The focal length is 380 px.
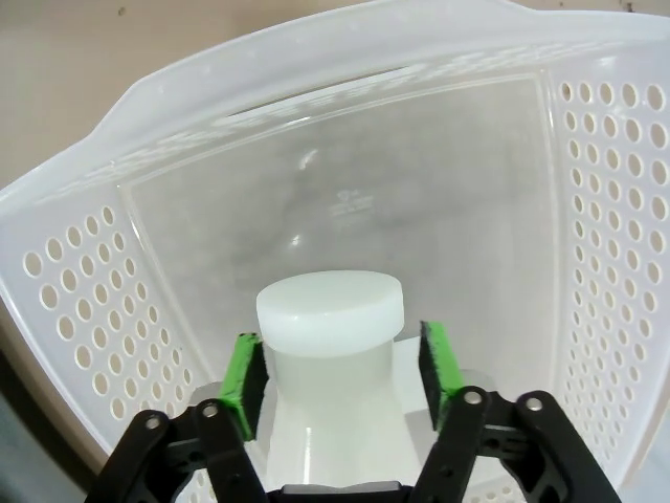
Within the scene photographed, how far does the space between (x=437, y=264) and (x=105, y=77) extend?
0.167m

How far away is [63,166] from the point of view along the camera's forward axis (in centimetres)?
7.1

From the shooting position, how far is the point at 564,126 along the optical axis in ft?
0.436

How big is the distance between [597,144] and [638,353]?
0.085 meters

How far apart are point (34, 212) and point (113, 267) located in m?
0.047

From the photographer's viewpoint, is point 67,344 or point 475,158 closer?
point 67,344

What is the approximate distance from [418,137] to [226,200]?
8.1 centimetres

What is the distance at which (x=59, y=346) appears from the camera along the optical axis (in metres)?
0.098

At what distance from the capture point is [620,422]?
12.9 centimetres

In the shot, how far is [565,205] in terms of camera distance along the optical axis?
0.150 metres

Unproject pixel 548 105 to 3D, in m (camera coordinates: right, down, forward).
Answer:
(0.091, -0.067, 0.135)

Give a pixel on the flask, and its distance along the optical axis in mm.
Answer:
(330, 304), 122 mm

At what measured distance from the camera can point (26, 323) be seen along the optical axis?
0.088 meters

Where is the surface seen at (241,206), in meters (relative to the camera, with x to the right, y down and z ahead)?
(-0.038, -0.022, 0.150)

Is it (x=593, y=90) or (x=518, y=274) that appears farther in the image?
(x=518, y=274)

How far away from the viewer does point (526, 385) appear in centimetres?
19.4

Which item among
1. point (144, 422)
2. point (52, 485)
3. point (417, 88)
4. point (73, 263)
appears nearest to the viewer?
point (144, 422)

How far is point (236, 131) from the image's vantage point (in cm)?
13.6
